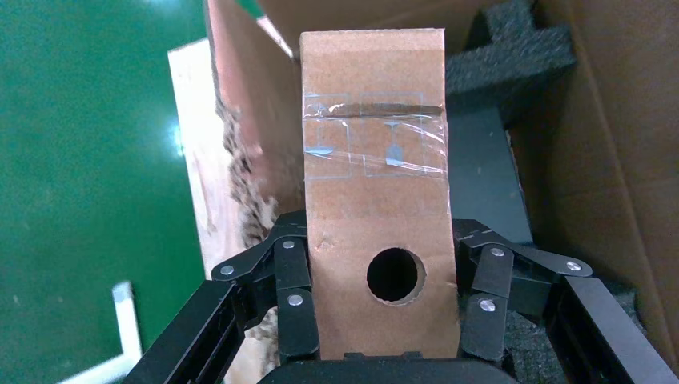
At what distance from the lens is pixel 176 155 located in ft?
1.521

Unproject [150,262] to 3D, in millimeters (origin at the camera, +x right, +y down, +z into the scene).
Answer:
(-260, 91, 473)

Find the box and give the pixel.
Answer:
(374, 200)

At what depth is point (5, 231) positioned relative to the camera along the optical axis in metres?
0.519

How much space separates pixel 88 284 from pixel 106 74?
300mm

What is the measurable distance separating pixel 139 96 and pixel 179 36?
3.88 inches

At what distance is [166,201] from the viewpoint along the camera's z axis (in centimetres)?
46.6

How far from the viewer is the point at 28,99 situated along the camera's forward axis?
0.509 meters

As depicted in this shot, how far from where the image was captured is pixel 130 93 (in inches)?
18.79

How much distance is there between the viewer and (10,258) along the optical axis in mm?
518

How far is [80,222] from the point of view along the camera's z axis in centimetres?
49.5

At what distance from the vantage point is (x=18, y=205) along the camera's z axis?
0.514 meters

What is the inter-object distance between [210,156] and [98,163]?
0.179m

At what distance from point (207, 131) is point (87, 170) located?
197 mm

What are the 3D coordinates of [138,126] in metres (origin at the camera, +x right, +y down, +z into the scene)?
(-0.276, -0.097, 0.474)
